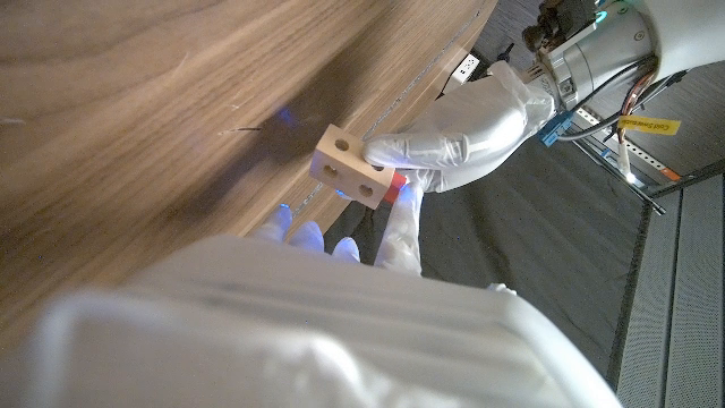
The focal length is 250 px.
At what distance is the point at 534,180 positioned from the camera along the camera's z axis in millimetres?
816

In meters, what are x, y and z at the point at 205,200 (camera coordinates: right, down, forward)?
(-0.126, -0.009, 0.197)

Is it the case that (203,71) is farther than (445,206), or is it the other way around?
(445,206)

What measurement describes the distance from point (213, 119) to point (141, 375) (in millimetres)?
147

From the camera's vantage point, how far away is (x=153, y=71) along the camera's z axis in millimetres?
116

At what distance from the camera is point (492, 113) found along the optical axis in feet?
0.643

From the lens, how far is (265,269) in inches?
2.66

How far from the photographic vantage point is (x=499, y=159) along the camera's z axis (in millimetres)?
210

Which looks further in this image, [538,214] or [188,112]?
[538,214]

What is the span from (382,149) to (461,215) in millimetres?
604

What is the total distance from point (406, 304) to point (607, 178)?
115.9 cm

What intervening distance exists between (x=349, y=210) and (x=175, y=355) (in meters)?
0.618

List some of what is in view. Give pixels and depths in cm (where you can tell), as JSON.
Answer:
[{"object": "screw", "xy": [394, 186]}, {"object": "block", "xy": [348, 167], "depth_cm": 19.0}]

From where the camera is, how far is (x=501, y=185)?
78.8 cm

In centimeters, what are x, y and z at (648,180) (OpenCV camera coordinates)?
(172.6, -18.1, 154.7)

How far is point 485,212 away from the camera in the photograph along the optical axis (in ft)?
2.448

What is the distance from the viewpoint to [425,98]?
711 millimetres

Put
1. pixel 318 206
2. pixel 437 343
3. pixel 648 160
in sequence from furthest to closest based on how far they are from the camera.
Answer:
pixel 648 160
pixel 318 206
pixel 437 343
